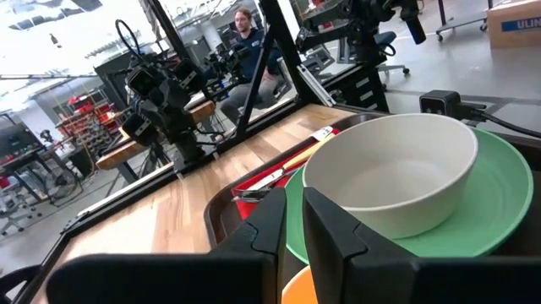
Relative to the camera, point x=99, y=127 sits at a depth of 4.70 meters.
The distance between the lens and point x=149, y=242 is 0.50 meters.
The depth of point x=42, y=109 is 4.37 meters.
